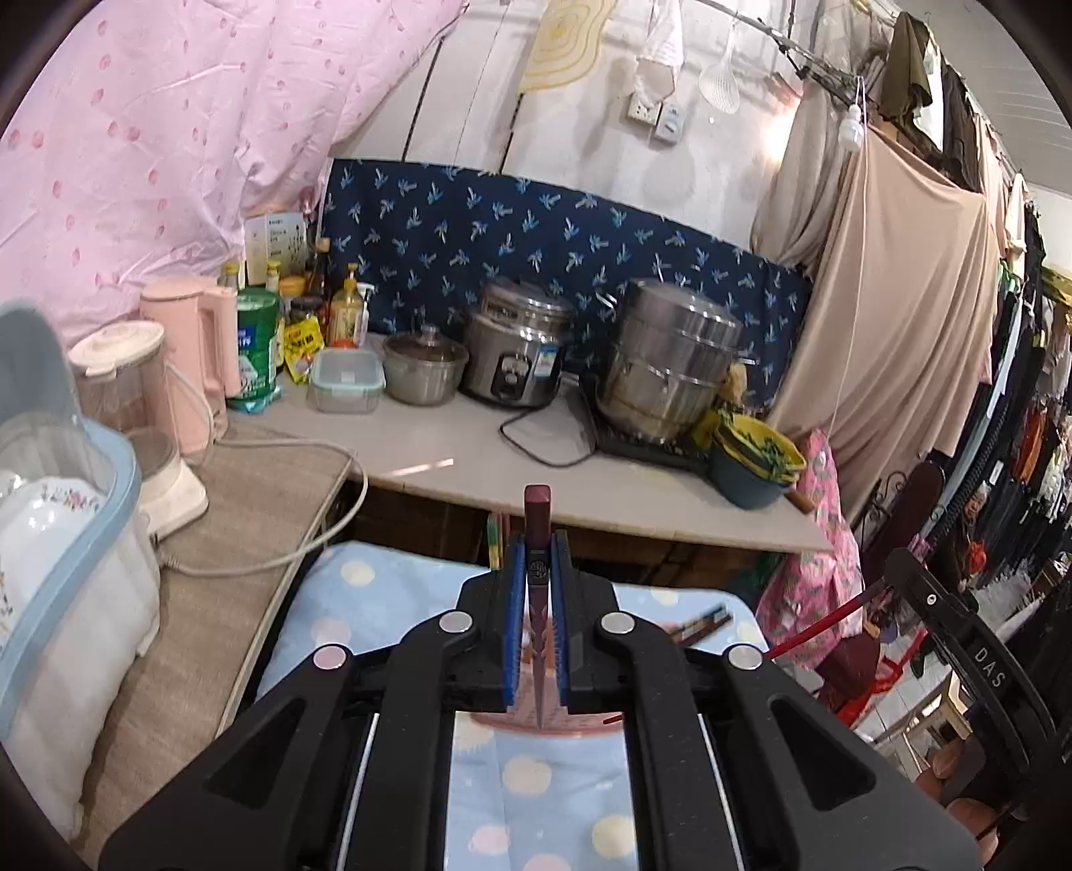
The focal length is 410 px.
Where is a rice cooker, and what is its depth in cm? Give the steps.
Location: (519, 356)
Endpoints: (466, 334), (563, 355)
Apparent size = sqrt((563 - 466)**2 + (355 - 334)**2) = 99 px
Actual size ~ 22.1 cm
Depth = focal length * actual size / apparent size = 410 * 22.1 / 99 = 91.5 cm
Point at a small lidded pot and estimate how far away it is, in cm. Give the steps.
Location: (424, 366)
Endpoints: (425, 325), (425, 406)
Apparent size = 406 - 325 = 81 px
Actual size ~ 17.1 cm
Depth = focal length * actual size / apparent size = 410 * 17.1 / 81 = 86.6 cm
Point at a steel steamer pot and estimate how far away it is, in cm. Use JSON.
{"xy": [669, 362], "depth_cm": 78.6}
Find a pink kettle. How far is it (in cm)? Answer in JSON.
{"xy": [197, 349], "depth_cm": 41.3}
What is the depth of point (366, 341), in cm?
106.0
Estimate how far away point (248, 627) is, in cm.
30.3
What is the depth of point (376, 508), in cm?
78.6
